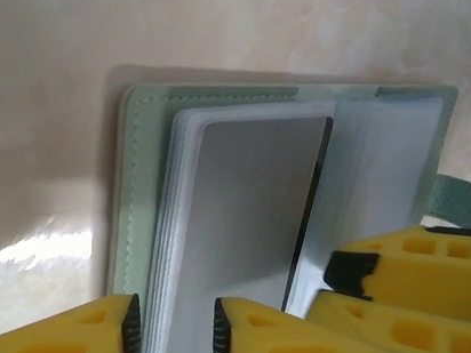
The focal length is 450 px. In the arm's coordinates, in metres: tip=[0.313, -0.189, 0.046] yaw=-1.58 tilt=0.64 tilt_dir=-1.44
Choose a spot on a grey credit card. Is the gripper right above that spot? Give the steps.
Grey credit card: pixel (256, 219)
Where the gripper would land: (106, 248)
Error right in the image ≈ 0.047 m
Error up in the image ≈ -0.003 m
Image right, in the arm's axes = (cos(yaw), sin(yaw)) = (cos(-1.58), sin(-1.58)) = (-0.009, -1.000)
Image up, in the arm's axes = (-sin(yaw), cos(yaw)) = (1.000, -0.009)
Move = error right × image right + error up × image up = 0.047 × (-0.009, -1.000) + (-0.003) × (1.000, -0.009) = (-0.003, -0.047) m
Goal = tip + move = (0.313, -0.189) + (-0.003, -0.047) = (0.310, -0.236) m
Length of the move = √((-0.003)² + (-0.047)²) = 0.047 m
Lined up (within 0.02 m)? 0.047 ≥ 0.02, so no
